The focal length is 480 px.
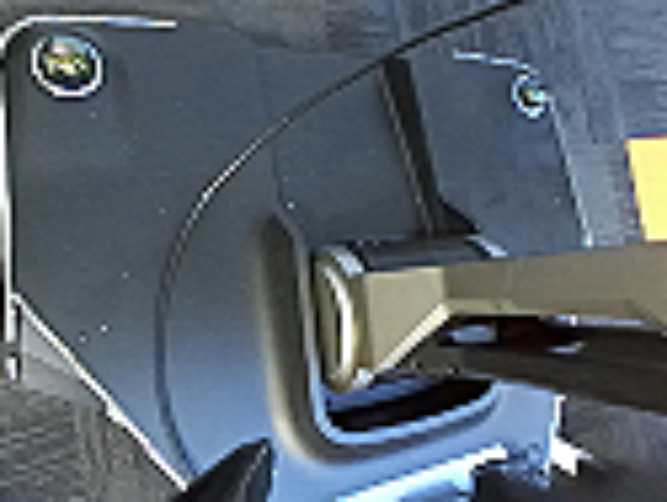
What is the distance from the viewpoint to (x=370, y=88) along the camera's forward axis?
0.619 meters

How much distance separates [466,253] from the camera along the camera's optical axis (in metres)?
0.454

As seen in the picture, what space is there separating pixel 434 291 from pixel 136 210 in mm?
287

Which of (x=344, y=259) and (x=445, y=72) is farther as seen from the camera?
(x=445, y=72)

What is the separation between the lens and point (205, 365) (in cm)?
44.1

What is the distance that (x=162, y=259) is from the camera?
445 millimetres

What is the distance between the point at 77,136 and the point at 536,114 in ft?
1.918

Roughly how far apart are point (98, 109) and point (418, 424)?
42.4 cm

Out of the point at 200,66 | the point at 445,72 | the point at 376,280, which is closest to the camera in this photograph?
the point at 376,280

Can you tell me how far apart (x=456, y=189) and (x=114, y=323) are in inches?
16.90

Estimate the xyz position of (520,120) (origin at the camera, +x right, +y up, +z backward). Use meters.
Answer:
(0.263, 0.184, -0.679)

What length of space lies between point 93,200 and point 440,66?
17.70 inches

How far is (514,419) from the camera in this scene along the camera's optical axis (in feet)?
1.815

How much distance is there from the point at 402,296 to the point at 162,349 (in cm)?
22.7

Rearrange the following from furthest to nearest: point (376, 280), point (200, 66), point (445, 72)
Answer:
point (445, 72)
point (200, 66)
point (376, 280)

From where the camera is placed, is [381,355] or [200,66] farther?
[200,66]

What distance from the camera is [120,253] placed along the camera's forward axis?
0.430 m

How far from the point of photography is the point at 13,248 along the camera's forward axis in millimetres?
395

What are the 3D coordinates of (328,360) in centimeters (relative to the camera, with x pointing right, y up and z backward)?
(-0.5, -9.8, -42.3)

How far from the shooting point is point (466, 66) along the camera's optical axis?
64.6 centimetres

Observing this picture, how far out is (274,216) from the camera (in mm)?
502

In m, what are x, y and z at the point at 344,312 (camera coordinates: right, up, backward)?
(0.009, -0.051, -0.397)
